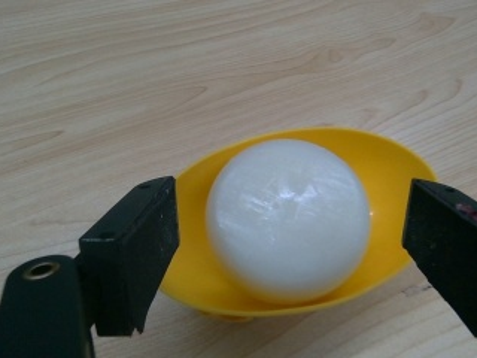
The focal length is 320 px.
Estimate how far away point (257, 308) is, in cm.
12.3
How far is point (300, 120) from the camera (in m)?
0.224
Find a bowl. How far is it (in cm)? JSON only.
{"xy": [385, 164], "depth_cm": 15.4}
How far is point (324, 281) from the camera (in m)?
0.116
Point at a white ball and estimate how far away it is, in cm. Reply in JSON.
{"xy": [288, 205], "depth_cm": 12.0}
